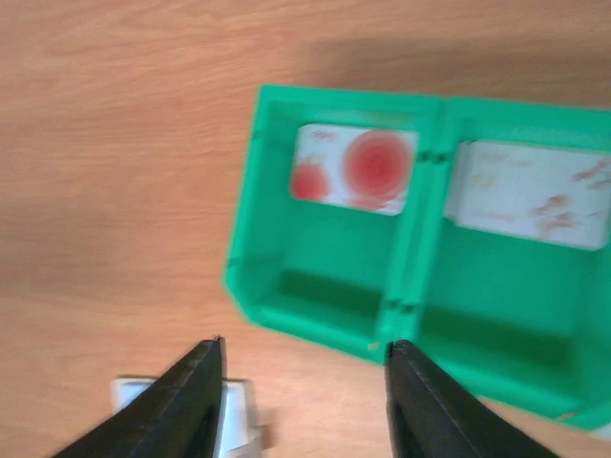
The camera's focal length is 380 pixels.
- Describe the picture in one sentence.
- A gripper's dark fingers reach over a wooden surface with two green bins side by side, each holding a mostly white card-like item, and a pale object lies partly hidden at the lower left.
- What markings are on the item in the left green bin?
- It has red round blotches on a white background.
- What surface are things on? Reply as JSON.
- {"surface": "brown wood-look surface"}
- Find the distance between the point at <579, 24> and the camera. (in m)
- Around 0.256 m.
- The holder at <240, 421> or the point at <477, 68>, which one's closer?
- Pretty sure it's the point at <477, 68>.
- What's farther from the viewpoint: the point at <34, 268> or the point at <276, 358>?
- I think the point at <34, 268>.
